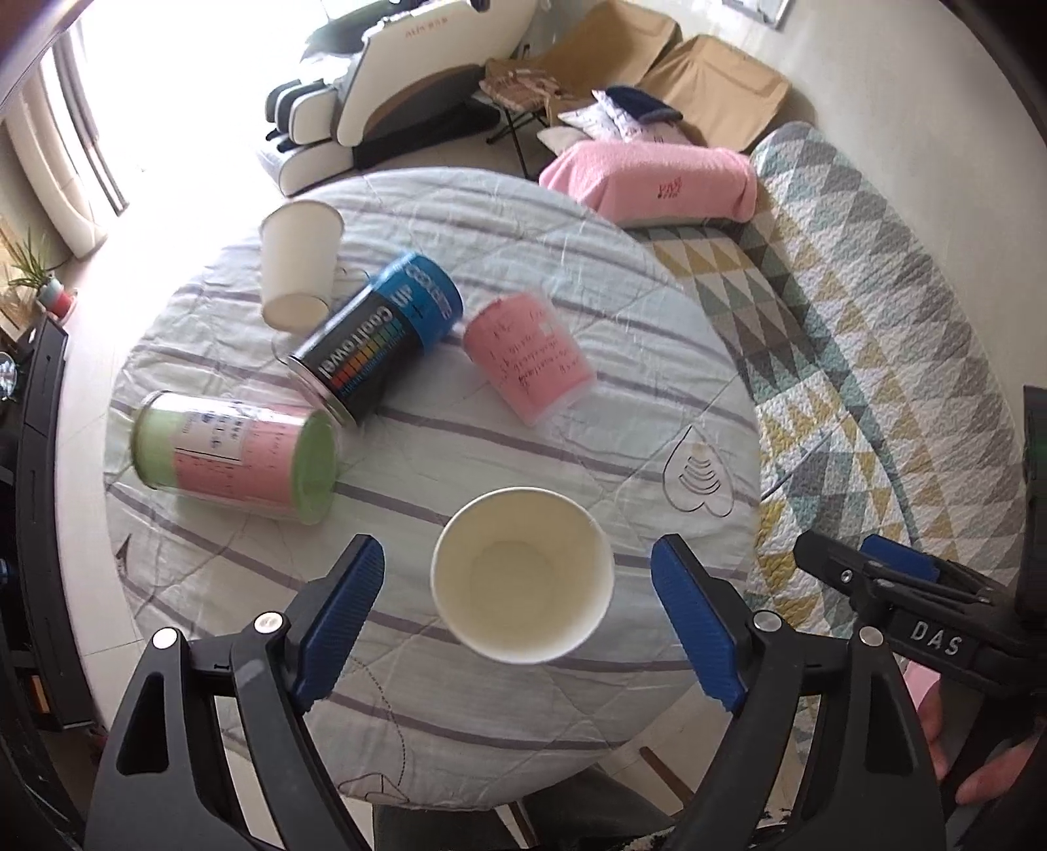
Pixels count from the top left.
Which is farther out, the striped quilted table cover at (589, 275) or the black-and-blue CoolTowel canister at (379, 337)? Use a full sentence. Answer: Of the striped quilted table cover at (589, 275) and the black-and-blue CoolTowel canister at (379, 337), the one sitting further away is the striped quilted table cover.
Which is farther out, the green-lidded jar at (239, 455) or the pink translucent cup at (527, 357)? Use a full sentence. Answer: Of the green-lidded jar at (239, 455) and the pink translucent cup at (527, 357), the one sitting further away is the pink translucent cup.
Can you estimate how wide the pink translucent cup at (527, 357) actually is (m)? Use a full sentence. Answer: Measured across, the pink translucent cup at (527, 357) comes to 0.057 metres.
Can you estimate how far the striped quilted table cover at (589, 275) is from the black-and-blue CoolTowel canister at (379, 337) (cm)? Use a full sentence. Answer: distance from the black-and-blue CoolTowel canister at (379, 337) to the striped quilted table cover at (589, 275) is roughly 20.1 centimetres
